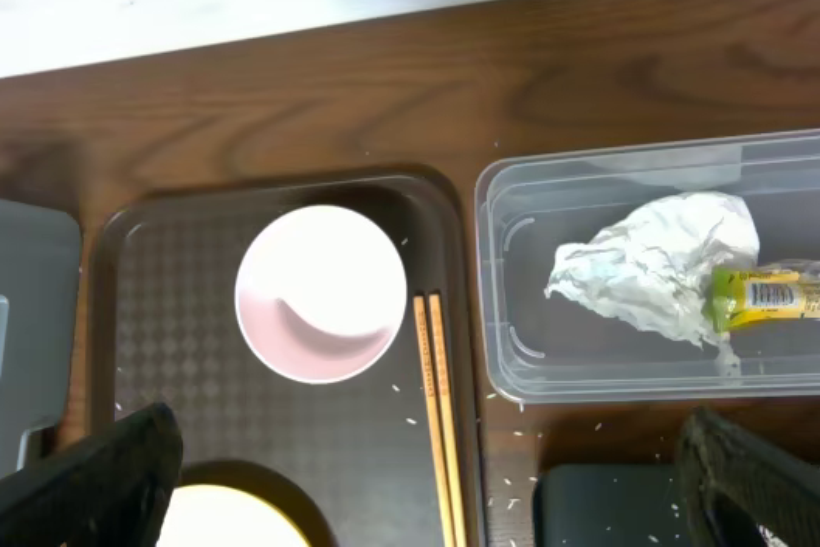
**What distance lies between the yellow-green wrapper @ (806,292) and the tips of the gripper?**
321 mm.

**how far r the fingers from the crumpled tissue @ (651,268)**
286 mm.

